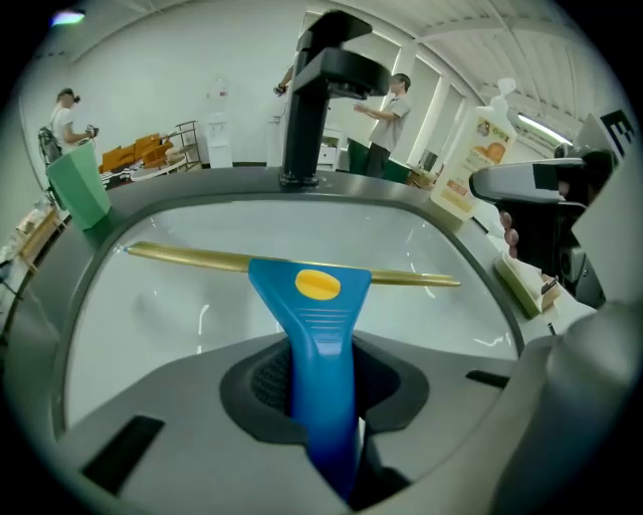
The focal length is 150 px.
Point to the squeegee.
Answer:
(319,333)

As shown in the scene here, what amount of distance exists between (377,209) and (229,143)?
7.726 ft

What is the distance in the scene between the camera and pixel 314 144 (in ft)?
0.558

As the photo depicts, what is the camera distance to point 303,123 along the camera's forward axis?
5.94 inches

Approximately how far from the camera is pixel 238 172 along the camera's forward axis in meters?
0.199

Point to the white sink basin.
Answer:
(172, 303)

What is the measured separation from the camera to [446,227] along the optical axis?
0.725 feet

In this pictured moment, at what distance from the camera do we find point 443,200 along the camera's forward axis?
0.856ft

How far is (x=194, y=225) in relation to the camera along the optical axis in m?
0.157

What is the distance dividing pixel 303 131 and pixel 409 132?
382.2cm

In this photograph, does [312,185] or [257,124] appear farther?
[257,124]

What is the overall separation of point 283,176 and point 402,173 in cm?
307.1

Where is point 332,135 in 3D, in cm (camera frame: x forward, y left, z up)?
(178.9, -16.0, 165.4)

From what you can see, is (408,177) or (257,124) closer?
(257,124)

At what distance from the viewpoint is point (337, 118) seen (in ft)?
6.602

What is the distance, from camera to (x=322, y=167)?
210.7 cm

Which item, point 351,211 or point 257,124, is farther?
point 257,124

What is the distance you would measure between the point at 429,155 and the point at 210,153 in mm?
4552

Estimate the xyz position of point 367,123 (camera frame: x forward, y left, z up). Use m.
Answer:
(2.152, -0.832, 2.347)
